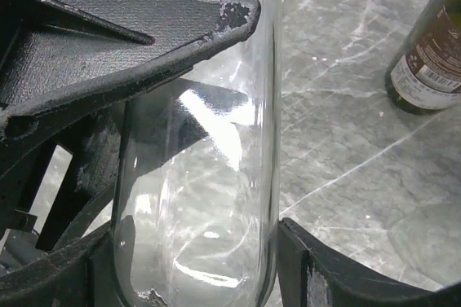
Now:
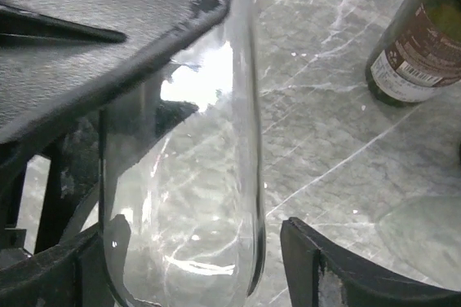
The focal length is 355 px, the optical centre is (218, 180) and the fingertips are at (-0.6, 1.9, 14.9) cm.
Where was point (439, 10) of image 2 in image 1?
out of view
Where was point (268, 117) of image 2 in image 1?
[285, 118]
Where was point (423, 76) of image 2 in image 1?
[442, 80]
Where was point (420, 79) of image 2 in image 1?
[439, 84]
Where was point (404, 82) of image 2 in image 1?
[423, 87]
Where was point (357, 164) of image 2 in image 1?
[372, 170]
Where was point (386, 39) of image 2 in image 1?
[407, 45]
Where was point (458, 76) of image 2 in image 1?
out of view
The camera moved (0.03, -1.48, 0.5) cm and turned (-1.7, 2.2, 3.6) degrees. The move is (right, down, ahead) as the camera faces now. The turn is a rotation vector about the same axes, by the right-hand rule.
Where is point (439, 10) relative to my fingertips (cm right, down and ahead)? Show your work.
Same point in image 1: out of view, so can't triangulate
Depth ≈ 20.1 cm
Right of the camera ≈ 12.7 cm
Down from the camera ≈ -9.8 cm
From the fingertips = (right, down, depth) - fingertips = (12.7, -9.8, 20.1) - (-0.6, 1.9, 14.9) = (13.3, -11.7, 5.2) cm
Between the fingers? no
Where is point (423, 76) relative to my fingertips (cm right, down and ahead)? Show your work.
Same point in image 1: (442, 80)
Lens distortion: small
Without the rotation = (442, 80) rotated by (1.7, -2.2, -3.6) degrees = (418, 58)
Disparity in y = 58 - 76 = -18 px
Pixels from centre = 58 - 180 = -122 px
Depth = (focal length · move down - pixels from centre · move ahead) / disparity = (355 · (-1.48) - (-122) · 0.5) / (-18) = (-525.4 - (-61)) / (-18) = -464.4 / (-18) = 25.8 cm
Right of the camera = (x - centre x) · depth / focal length = (423 - 218) · 25.8 / 355 = 14.9 cm
Down from the camera = (y - centre y) · depth / focal length = (76 - 180) · 25.8 / 355 = -7.6 cm
From the fingertips = (right, down, depth) - fingertips = (14.9, -7.6, 25.8) - (-0.6, 1.9, 14.9) = (15.5, -9.5, 10.9) cm
Between the fingers? no
